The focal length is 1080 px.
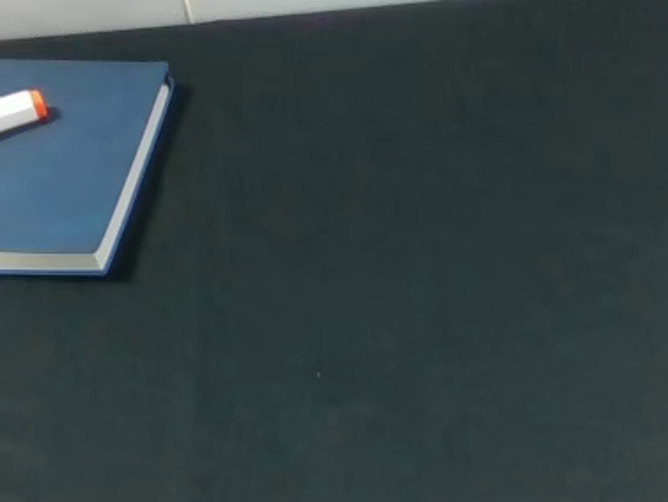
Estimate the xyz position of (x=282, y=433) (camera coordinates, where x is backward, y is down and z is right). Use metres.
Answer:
(-0.434, 0.074, -0.021)

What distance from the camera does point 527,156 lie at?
54.0 centimetres

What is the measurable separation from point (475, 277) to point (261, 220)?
0.11 m

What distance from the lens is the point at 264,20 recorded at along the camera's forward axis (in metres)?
0.64

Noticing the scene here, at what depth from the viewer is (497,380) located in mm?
442

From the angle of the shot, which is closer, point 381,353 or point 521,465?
point 521,465

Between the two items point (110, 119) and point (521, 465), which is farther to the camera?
point (110, 119)

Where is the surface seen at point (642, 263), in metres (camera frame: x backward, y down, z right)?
(-0.481, 0.006, 0.138)

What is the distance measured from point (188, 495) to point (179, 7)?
0.33m

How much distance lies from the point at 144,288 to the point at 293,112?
0.455 feet

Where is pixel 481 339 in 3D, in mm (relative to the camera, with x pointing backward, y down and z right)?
(-458, 38, 63)

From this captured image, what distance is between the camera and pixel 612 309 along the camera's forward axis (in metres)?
0.46

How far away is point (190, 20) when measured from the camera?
2.147ft

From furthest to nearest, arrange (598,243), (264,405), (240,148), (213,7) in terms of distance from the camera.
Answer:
(213,7)
(240,148)
(598,243)
(264,405)

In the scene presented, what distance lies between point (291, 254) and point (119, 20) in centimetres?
22.7

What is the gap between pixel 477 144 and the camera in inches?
21.64

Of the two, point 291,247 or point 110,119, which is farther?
point 110,119

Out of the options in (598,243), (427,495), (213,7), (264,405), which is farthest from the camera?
(213,7)

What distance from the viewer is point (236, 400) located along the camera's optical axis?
0.45m

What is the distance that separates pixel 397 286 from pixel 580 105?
0.16m

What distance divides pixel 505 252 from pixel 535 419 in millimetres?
94

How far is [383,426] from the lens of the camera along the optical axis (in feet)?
1.42

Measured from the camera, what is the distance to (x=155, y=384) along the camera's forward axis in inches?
18.07
